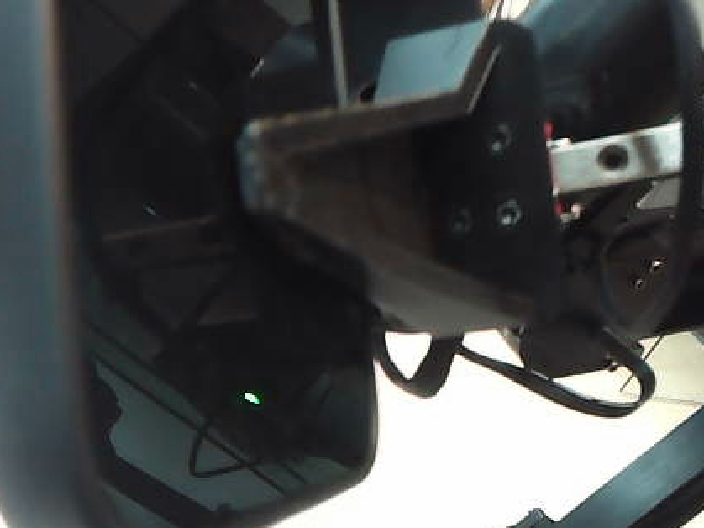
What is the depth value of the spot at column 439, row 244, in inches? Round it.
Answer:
6in
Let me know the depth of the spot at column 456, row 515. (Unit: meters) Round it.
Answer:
0.70m
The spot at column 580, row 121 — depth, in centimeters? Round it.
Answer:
23cm
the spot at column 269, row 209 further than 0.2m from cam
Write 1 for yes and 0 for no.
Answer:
0
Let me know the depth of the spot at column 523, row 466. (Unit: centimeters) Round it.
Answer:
81cm
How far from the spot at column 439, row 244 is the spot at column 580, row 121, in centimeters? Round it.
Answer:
10cm
